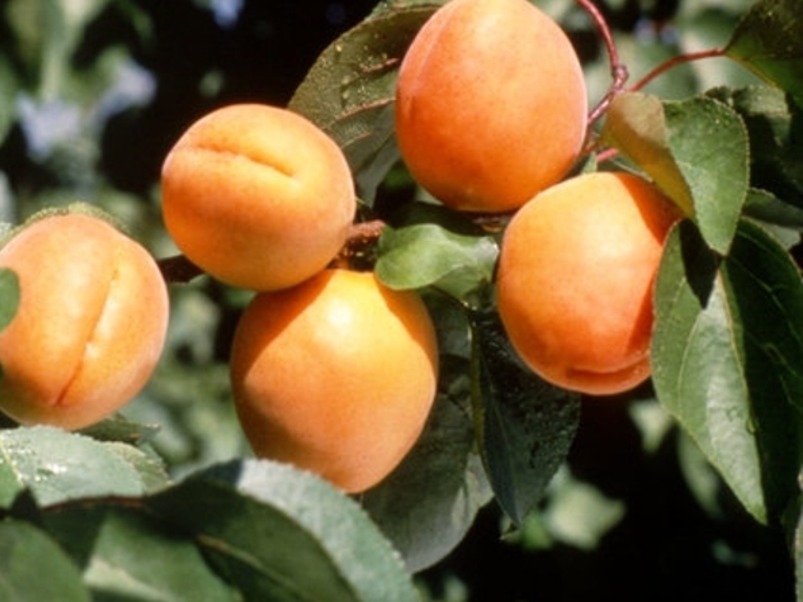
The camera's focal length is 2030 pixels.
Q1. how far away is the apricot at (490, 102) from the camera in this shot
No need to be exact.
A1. 45cm

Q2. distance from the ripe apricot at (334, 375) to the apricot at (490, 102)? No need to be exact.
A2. 7cm

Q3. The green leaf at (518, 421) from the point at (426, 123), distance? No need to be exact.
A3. 7cm

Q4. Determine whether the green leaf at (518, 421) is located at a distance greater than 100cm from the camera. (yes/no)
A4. No

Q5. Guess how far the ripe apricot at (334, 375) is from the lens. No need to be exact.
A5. 44cm

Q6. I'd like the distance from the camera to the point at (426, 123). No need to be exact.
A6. 46cm

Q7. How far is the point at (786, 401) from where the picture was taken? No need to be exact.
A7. 44cm

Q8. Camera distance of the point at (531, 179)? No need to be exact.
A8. 46cm

